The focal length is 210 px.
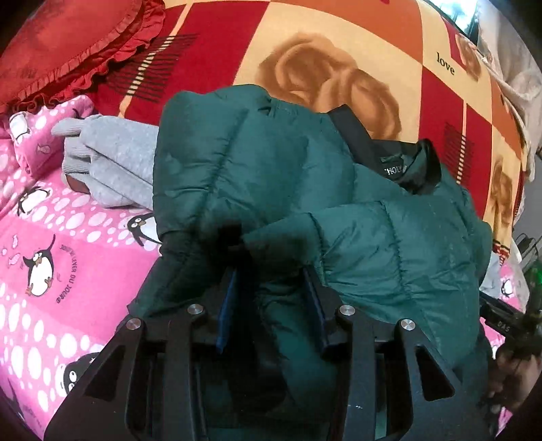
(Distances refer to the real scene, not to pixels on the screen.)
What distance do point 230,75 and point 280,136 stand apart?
0.137 meters

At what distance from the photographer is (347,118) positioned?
20.1 centimetres

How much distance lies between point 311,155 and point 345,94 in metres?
0.140

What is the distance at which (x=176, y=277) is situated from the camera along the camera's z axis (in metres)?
0.096

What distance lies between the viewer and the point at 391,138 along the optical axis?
22.8 centimetres

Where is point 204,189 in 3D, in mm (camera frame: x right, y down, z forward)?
(-35, -18, 110)

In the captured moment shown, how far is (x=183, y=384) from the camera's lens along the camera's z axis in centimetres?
4.2

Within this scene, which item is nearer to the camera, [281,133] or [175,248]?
[175,248]

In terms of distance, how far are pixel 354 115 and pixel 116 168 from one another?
0.248m

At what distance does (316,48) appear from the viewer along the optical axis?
194mm

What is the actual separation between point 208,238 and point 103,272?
0.284ft

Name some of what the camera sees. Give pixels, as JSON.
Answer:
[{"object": "dark green puffer jacket", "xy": [338, 210]}, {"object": "pink penguin-print blanket", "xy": [50, 237]}, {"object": "red frilled cushion", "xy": [68, 44]}]

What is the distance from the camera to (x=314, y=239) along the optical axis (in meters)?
0.119

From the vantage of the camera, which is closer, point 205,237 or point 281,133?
point 205,237

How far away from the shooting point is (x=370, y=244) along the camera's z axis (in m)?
0.126

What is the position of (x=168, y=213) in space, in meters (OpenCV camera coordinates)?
(-0.055, -0.005, 0.105)

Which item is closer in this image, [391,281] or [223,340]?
[223,340]

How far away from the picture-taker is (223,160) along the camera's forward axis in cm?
11.7
